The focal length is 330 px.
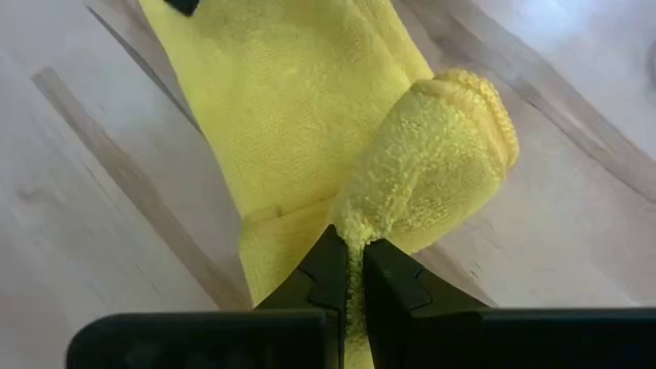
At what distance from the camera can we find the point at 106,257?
146 millimetres

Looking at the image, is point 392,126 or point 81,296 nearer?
point 392,126

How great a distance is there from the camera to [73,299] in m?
0.143

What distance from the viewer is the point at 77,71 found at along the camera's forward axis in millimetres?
162

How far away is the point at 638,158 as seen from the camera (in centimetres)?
15.2

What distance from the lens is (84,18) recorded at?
167 mm

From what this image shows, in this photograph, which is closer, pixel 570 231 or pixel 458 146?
pixel 458 146

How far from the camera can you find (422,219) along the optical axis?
0.338 ft

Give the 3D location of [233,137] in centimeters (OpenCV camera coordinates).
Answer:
(-4.2, -2.1, 14.8)

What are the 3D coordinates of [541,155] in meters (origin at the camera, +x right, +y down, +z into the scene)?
(0.099, -0.013, 0.153)

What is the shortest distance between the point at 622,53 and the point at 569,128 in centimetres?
4.9

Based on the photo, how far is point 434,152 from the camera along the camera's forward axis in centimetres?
9.5

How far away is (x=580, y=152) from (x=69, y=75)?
24.7 centimetres

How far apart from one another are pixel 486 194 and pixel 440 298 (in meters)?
0.058

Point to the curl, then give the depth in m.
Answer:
(441, 154), 0.096 m

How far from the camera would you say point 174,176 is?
15.2 centimetres

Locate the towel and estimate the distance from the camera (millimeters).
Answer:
(277, 92), 151 millimeters

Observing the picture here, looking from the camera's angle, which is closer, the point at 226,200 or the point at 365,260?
the point at 365,260

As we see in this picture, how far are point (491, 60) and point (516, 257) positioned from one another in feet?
0.307
